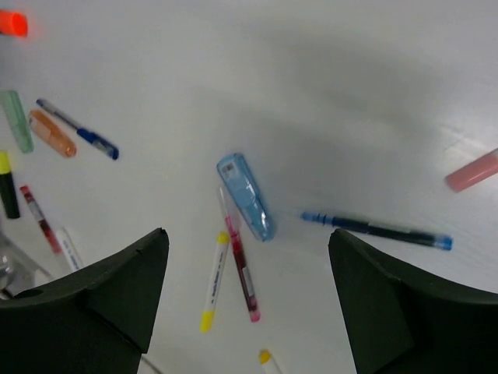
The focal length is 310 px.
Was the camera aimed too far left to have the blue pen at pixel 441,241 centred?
Yes
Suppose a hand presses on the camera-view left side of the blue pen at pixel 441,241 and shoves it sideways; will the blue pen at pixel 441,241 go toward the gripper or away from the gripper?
Away from the gripper
